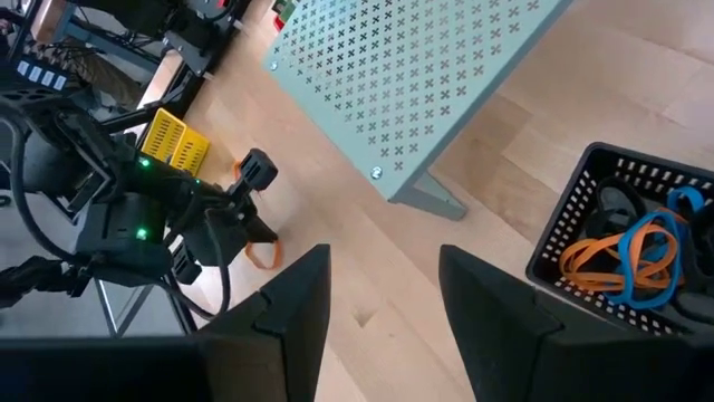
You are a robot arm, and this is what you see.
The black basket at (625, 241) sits 220 millimetres from the gripper's fingertips.
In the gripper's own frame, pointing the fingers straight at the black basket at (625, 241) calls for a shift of 173 millimetres to the right and 58 millimetres down.
